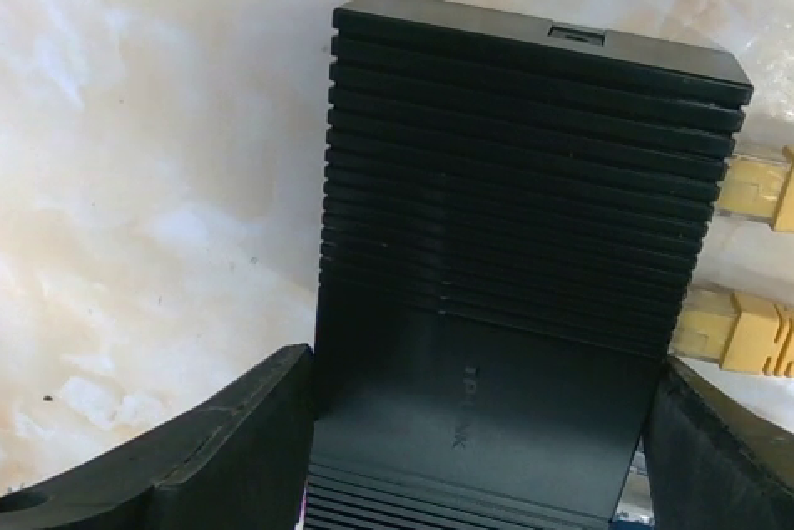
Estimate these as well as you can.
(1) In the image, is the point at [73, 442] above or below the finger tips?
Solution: below
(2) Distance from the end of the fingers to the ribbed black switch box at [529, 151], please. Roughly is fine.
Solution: 0.05 m
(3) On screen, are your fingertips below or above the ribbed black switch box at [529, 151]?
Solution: below
